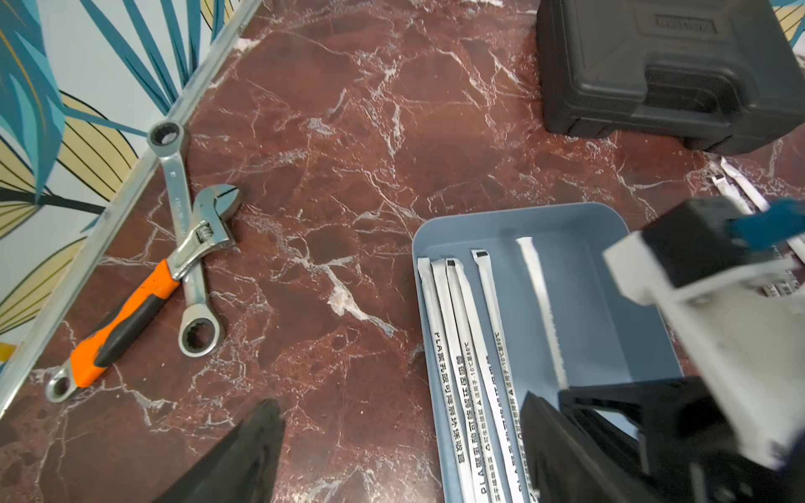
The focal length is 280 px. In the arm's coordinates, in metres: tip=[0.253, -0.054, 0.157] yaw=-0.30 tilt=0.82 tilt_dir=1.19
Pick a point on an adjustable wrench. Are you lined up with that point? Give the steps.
Adjustable wrench: pixel (124, 323)
Where the gripper would land, going straight down: (386, 379)
Error right in the image ≈ -0.212 m
Error up in the image ≈ 0.040 m
Image right, in the arm's axes = (cos(yaw), sin(yaw)) = (cos(-0.30), sin(-0.30)) = (0.955, -0.296)
Image up, in the arm's axes = (-sin(yaw), cos(yaw)) = (0.296, 0.955)
Move = error right × image right + error up × image up = -0.212 × (0.955, -0.296) + 0.040 × (0.296, 0.955) = (-0.191, 0.101) m
New position = tip + move = (0.253, -0.054) + (-0.191, 0.101) = (0.062, 0.047) m
Distance to move = √((-0.191)² + 0.101²) = 0.216 m
Lined up (within 0.02 m)? 0.216 ≥ 0.02, so no
